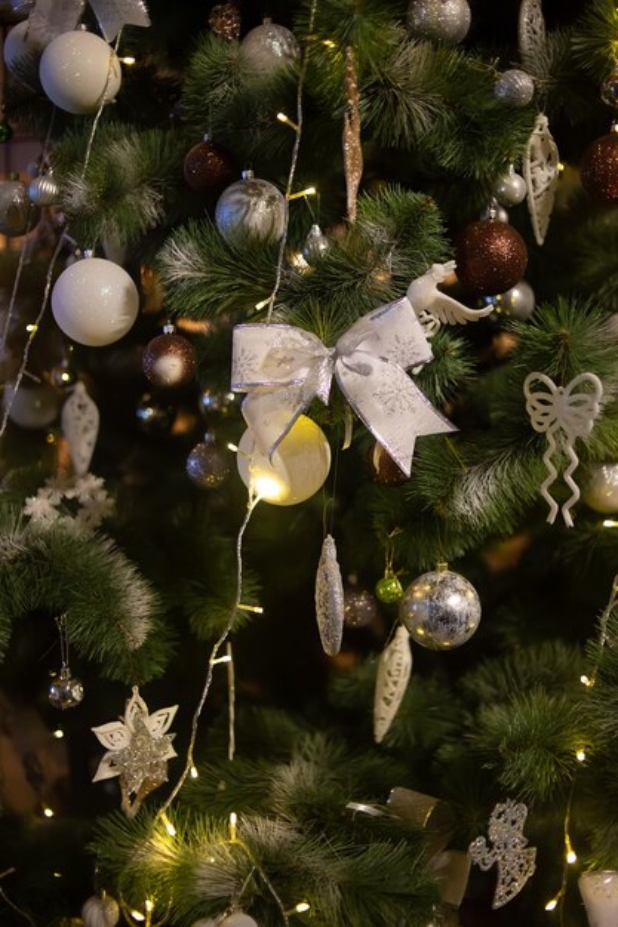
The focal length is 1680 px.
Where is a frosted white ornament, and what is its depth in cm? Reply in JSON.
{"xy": [562, 428], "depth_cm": 146.6}
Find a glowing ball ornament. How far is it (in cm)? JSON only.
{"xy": [286, 464], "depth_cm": 146.6}
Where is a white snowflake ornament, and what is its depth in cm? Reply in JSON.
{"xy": [137, 751], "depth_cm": 161.6}
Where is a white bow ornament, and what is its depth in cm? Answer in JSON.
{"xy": [356, 372], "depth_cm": 141.2}
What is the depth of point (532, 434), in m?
1.508
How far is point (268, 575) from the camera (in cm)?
190.9
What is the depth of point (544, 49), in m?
1.616
